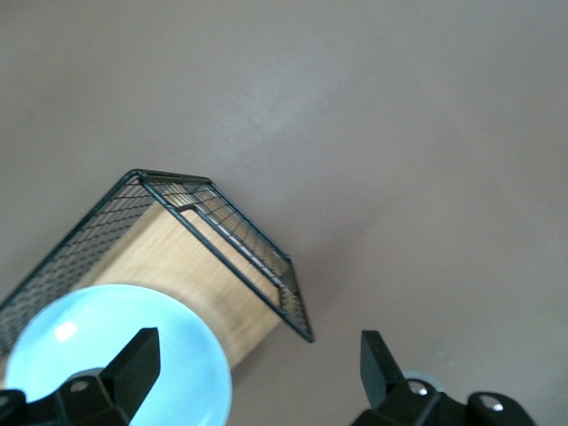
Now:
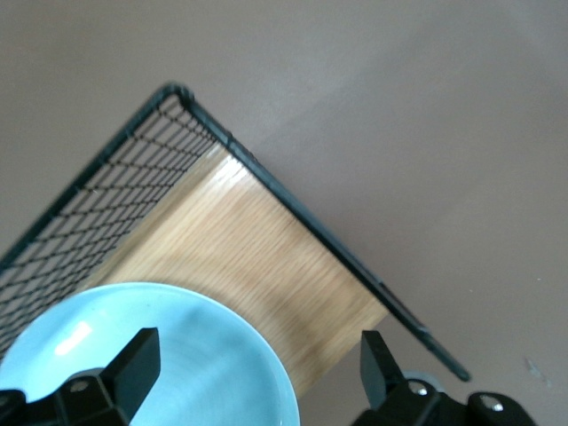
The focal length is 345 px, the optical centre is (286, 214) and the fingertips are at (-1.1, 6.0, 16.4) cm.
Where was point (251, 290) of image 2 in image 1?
[198, 289]
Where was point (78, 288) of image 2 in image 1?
[72, 289]
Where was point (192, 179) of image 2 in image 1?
[155, 211]
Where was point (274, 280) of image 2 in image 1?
[214, 282]
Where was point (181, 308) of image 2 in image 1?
[147, 302]
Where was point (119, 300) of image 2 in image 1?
[103, 297]
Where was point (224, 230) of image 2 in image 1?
[178, 247]
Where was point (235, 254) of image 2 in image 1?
[186, 264]
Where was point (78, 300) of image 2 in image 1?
[72, 298]
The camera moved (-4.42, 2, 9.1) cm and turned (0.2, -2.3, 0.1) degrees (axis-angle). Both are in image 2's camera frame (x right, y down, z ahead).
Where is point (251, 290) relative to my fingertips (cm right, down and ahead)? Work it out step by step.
Same point in image 1: (198, 289)
Lens distortion: small
With the camera's turn undone = (198, 289) rotated by (-0.2, 2.3, -0.1) degrees = (213, 290)
Parallax in x = 213 - 251 = -38 px
Pixels from centre = 213 - 286 = -73 px
Depth = (focal length * move right - pixels from centre * move ahead) / parallax = (345 * (-4.42) - (-73) * 9.1) / (-38) = (-1524.9 - (-664.3)) / (-38) = -860.6 / (-38) = 22.6 cm
Right of the camera = (x - centre x) * depth / focal length = (251 - 286) * 22.6 / 345 = -2.3 cm
Down from the camera = (y - centre y) * depth / focal length = (290 - 214) * 22.6 / 345 = 5.0 cm
From the fingertips = (right, down, depth) - fingertips = (-2.3, 5.0, 22.6) - (-1.1, 6.0, 16.4) = (-1.2, -1.0, 6.2) cm
Between the fingers? no
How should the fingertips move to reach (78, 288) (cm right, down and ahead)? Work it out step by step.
Same point in image 1: (72, 289)
Lens distortion: small, but the point shifts too little to triangulate reliably
Estimated depth: about 21.7 cm
Right of the camera = (x - centre x) * depth / focal length = (78 - 286) * 21.7 / 345 = -13.1 cm
Down from the camera = (y - centre y) * depth / focal length = (288 - 214) * 21.7 / 345 = 4.7 cm
From the fingertips = (right, down, depth) - fingertips = (-13.1, 4.7, 21.7) - (-1.1, 6.0, 16.4) = (-12.0, -1.3, 5.3) cm
Between the fingers? no
